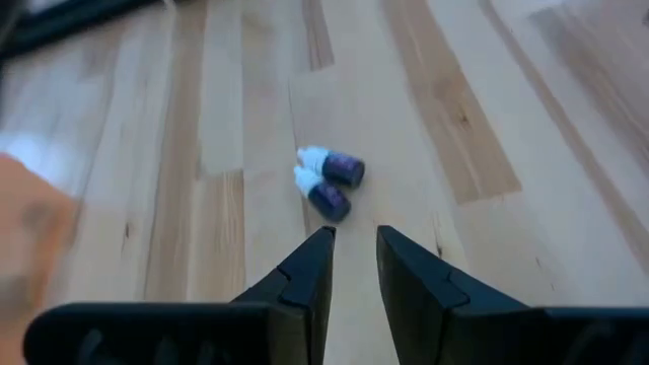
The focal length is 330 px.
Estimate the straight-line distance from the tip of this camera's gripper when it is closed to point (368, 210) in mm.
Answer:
102

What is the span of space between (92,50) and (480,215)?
481mm

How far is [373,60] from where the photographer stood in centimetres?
26.9

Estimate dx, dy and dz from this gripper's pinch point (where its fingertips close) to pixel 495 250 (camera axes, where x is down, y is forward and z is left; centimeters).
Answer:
(1.7, 6.9, -8.2)

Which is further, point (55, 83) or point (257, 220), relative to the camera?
point (55, 83)

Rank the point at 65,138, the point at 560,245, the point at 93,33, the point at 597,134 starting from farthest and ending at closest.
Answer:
the point at 93,33 → the point at 65,138 → the point at 597,134 → the point at 560,245

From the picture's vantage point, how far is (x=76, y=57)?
413 millimetres

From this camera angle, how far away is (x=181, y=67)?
339mm

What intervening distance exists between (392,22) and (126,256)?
0.288 m

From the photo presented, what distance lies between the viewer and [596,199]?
177 mm

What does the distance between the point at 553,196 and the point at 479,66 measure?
0.109m

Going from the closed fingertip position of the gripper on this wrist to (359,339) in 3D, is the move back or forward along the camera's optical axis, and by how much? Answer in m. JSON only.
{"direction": "forward", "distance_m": 0.068}

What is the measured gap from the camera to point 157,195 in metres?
0.266

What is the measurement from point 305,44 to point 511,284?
0.829 feet

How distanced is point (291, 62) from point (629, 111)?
244 millimetres

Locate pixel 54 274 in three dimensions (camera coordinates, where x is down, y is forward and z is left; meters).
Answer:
(0.070, 0.258, 0.216)

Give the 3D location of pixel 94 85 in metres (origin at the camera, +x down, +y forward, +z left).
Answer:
(-0.114, 0.370, 0.264)

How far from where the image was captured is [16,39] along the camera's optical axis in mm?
449

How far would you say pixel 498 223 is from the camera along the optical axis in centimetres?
18.5

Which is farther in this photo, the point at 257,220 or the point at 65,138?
the point at 65,138

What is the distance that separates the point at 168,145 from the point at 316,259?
10.15 inches

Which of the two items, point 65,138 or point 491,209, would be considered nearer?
point 491,209

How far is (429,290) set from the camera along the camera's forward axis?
0.063 meters

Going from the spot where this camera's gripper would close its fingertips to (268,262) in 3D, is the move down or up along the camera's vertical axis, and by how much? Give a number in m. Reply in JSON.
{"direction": "down", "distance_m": 0.030}

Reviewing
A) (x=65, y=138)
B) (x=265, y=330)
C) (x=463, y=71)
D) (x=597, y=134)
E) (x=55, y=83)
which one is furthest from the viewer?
(x=55, y=83)

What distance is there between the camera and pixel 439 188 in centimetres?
20.4

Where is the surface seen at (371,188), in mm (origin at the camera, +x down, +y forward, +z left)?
(2, 217, -30)
